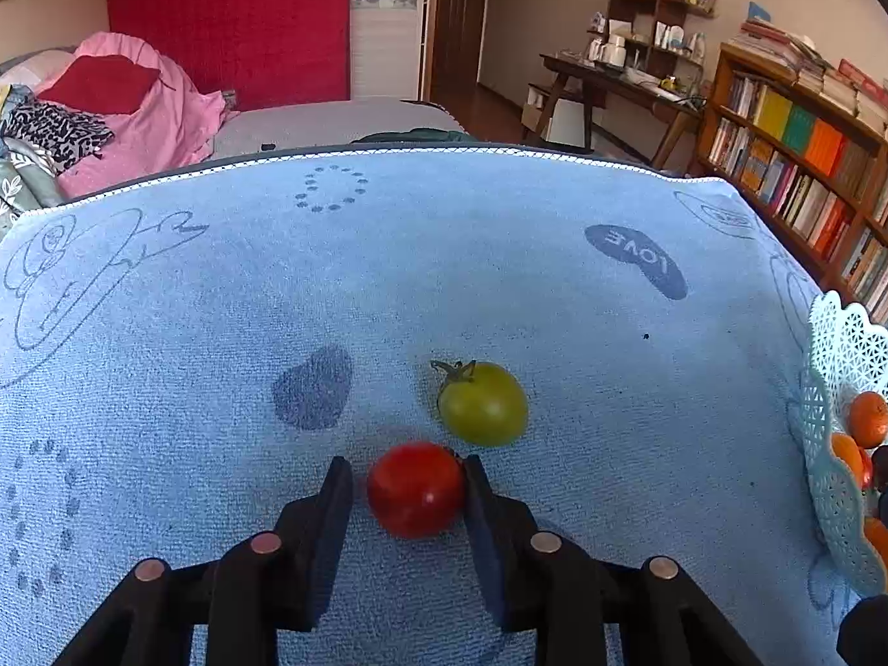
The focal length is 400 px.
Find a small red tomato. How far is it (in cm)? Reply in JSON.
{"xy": [415, 486], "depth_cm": 10.5}
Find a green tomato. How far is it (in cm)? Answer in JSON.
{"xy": [483, 404], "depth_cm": 12.2}
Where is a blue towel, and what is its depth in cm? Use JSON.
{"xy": [159, 363], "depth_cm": 14.4}
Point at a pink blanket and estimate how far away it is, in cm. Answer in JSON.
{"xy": [170, 129], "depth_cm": 102.4}
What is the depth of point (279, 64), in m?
1.99
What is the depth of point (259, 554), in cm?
7.2
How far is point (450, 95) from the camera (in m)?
3.47
